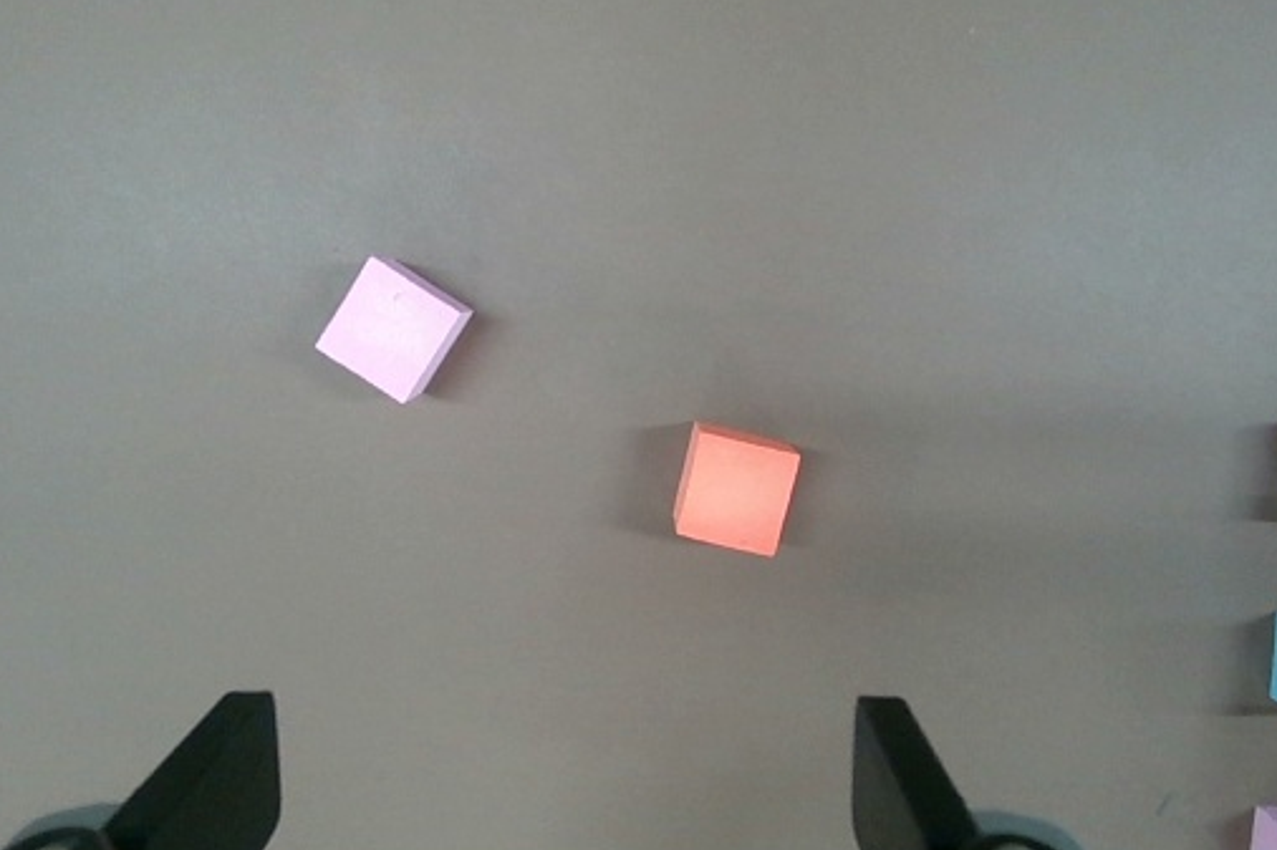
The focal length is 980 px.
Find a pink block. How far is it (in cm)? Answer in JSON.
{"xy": [397, 324], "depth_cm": 55.8}
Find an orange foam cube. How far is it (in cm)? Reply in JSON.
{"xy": [738, 475], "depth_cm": 56.5}
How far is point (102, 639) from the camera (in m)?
0.628
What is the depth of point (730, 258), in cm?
61.4
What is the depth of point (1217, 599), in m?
0.638
